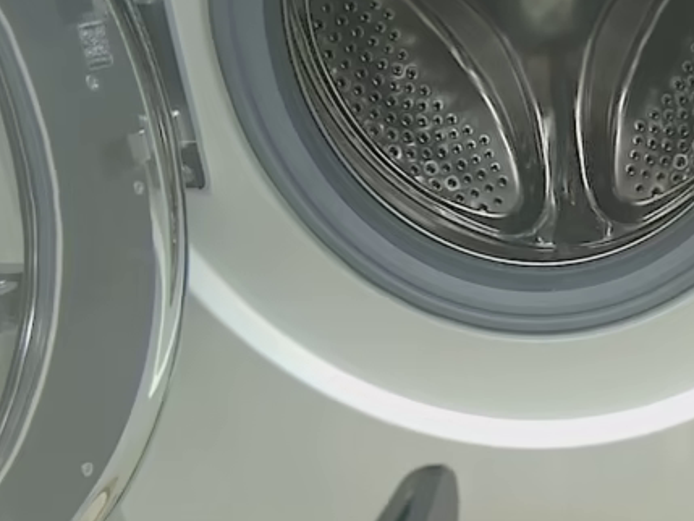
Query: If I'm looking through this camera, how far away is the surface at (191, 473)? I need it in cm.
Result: I'd say 57.6 centimetres.
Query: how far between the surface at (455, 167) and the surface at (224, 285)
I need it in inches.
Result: I get 6.3 inches.
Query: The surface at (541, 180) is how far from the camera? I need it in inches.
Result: It's 19.9 inches away.
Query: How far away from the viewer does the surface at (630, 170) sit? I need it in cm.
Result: Around 48.4 centimetres.
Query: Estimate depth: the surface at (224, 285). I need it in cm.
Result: Around 54.0 centimetres.
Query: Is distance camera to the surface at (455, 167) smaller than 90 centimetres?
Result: yes
